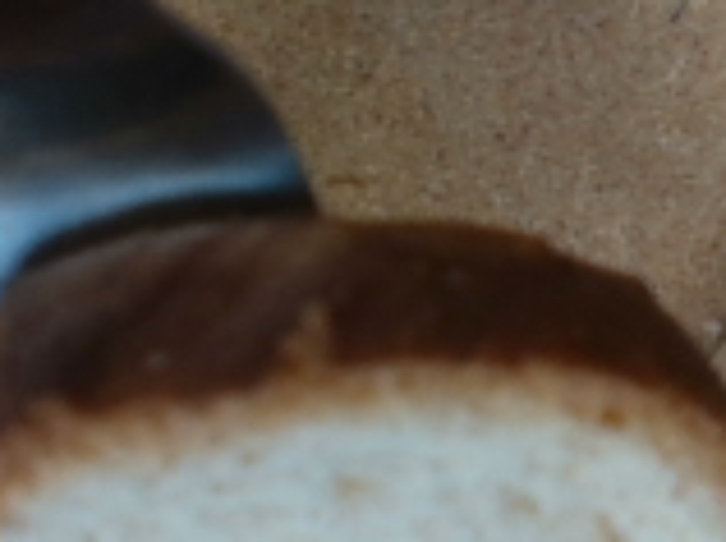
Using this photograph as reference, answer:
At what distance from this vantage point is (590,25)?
243 mm

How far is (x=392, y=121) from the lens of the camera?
244 mm

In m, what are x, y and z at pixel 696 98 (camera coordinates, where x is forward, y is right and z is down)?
(0.251, 0.058, -0.030)

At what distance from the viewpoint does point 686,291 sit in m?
0.265

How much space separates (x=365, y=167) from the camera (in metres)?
0.247

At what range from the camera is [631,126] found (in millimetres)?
251

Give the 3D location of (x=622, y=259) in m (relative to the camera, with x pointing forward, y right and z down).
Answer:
(0.260, 0.047, -0.002)

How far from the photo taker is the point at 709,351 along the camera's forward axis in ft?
0.887

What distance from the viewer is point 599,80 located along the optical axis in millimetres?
247

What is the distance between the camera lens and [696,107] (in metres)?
0.252

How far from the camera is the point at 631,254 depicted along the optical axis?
260 mm

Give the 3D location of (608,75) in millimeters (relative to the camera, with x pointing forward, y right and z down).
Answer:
(247, 42, -34)
